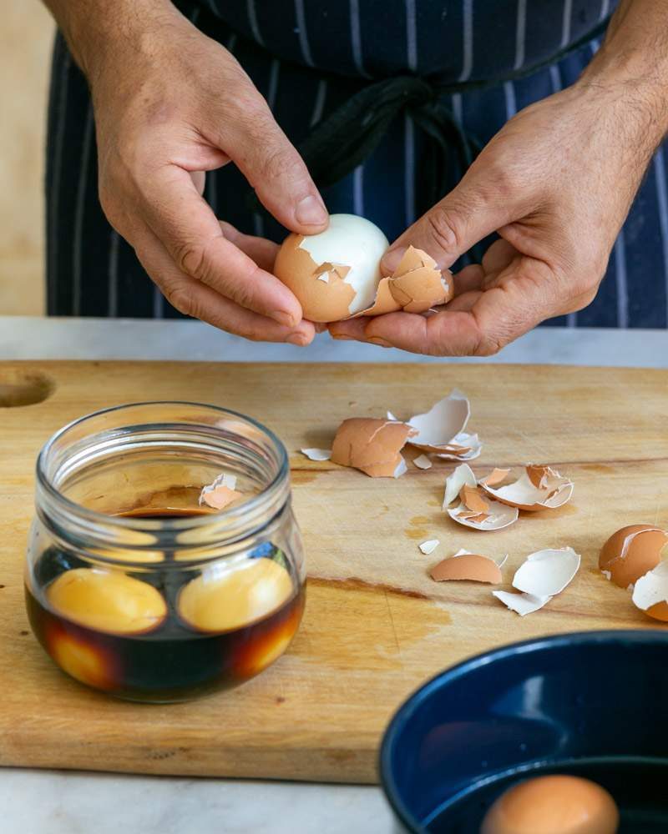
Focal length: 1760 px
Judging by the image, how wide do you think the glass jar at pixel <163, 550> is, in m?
0.112 m or so.
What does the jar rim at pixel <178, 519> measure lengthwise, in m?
It's 0.101 m long.
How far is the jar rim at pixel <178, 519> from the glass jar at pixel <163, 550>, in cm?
Best guess: 1.4 cm.
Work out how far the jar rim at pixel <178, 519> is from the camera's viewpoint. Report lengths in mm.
Estimated at 701 mm.
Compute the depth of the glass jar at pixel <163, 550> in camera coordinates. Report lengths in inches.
27.6 in.
